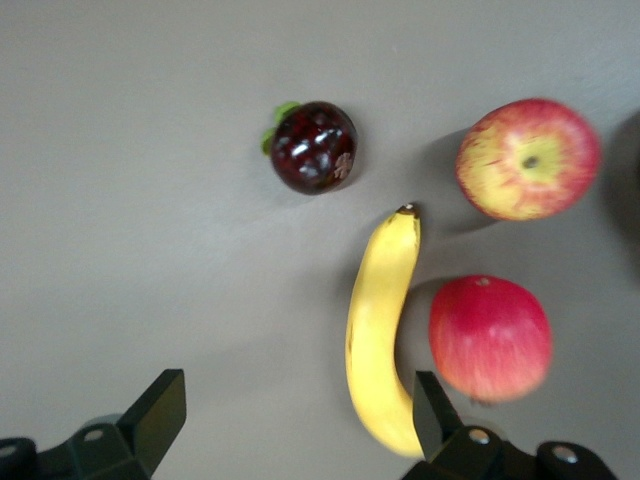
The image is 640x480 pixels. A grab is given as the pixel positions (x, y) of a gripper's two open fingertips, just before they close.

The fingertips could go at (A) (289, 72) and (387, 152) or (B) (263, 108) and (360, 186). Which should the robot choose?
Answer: B

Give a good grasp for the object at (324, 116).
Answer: [[287, 201], [348, 96]]

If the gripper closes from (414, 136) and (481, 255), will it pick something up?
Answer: No

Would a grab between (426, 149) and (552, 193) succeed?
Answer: No

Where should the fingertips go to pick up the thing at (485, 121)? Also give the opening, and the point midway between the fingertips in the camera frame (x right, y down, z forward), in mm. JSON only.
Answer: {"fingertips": [[506, 89], [523, 232]], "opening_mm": 90, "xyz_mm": [121, -52, 242]}

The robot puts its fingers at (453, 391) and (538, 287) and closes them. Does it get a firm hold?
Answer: Yes

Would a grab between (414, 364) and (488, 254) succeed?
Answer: No

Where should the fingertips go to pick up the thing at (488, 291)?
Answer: [[427, 369], [543, 296]]

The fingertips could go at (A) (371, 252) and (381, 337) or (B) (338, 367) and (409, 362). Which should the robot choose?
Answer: B

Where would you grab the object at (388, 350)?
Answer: [[333, 326], [410, 328]]

